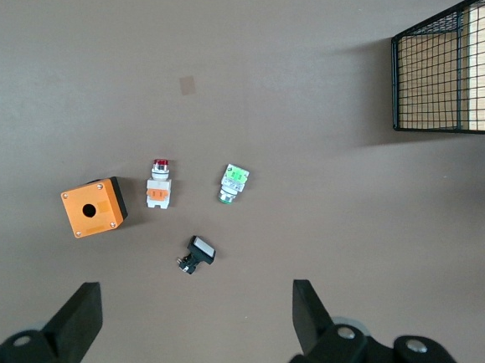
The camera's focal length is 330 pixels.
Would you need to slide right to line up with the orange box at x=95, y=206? no
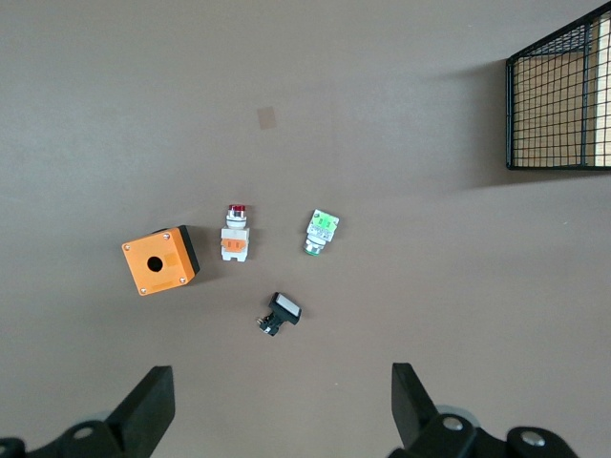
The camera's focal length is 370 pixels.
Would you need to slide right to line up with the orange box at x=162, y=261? no
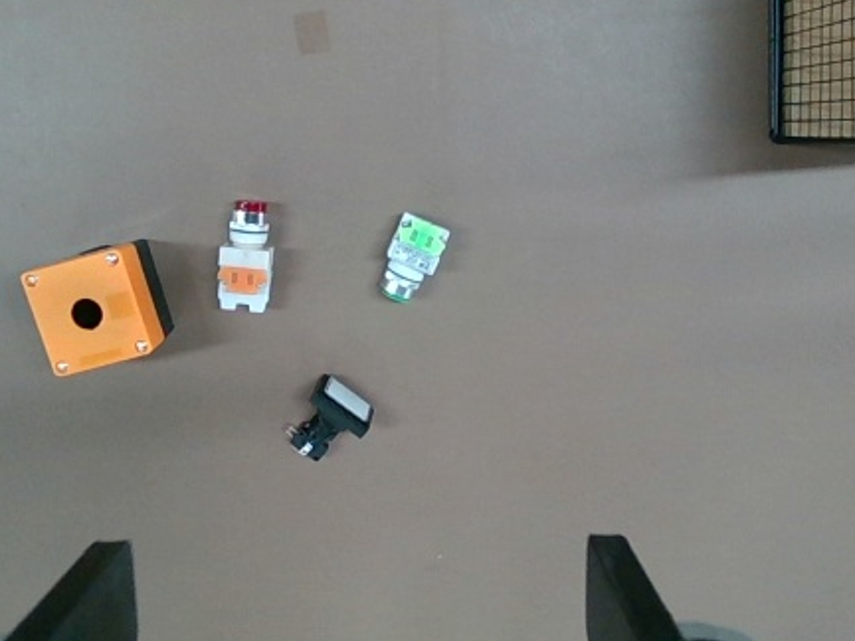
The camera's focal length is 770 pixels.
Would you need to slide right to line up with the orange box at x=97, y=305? no
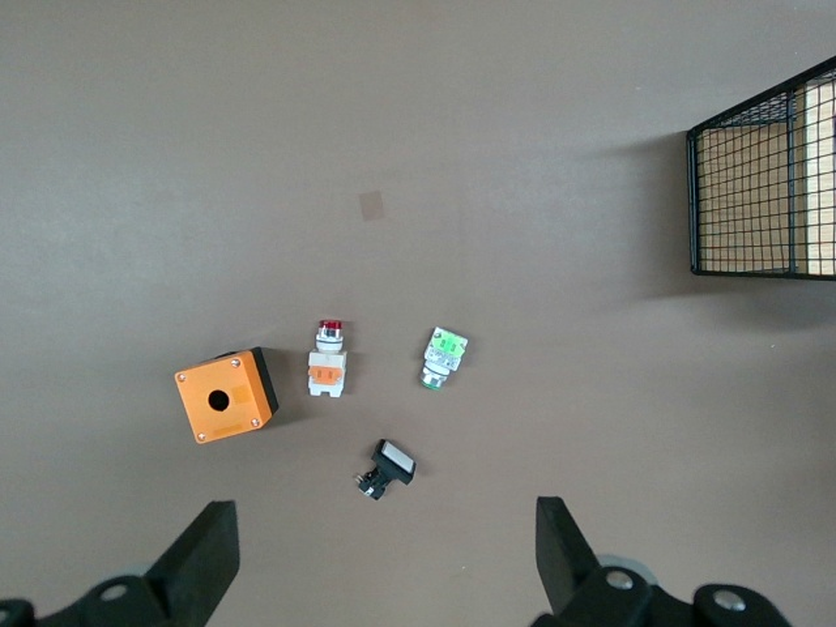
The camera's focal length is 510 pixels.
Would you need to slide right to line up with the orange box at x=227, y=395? no
